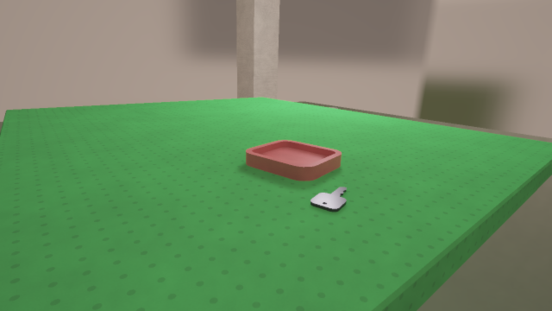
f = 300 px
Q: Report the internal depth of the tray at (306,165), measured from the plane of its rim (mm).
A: 8mm
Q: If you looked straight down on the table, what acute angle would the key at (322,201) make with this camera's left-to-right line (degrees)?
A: 56°
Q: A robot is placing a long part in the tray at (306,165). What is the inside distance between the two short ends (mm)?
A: 79mm
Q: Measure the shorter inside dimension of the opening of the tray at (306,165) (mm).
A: 71mm
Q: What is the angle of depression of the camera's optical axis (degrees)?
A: 17°
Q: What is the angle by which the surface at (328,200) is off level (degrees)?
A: 1°
